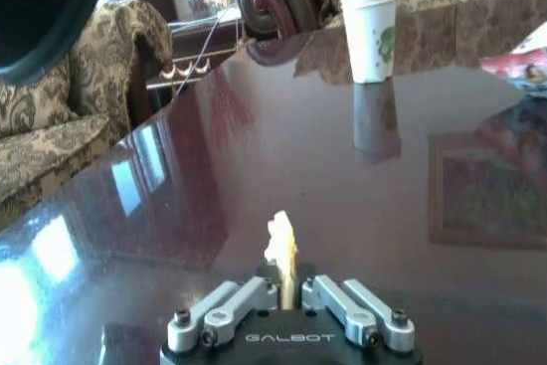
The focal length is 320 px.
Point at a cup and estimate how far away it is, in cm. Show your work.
Pixel: (369, 5)
Endpoints: (346, 31), (394, 31)
Size in pixels = 394 - 346 = 48 px
True size: about 6.3 cm
Depth = focal length * true size / size in pixels = 320 * 6.3 / 48 = 42.0 cm
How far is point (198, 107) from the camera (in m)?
0.571
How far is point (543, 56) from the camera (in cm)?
30.6
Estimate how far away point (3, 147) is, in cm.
87.2
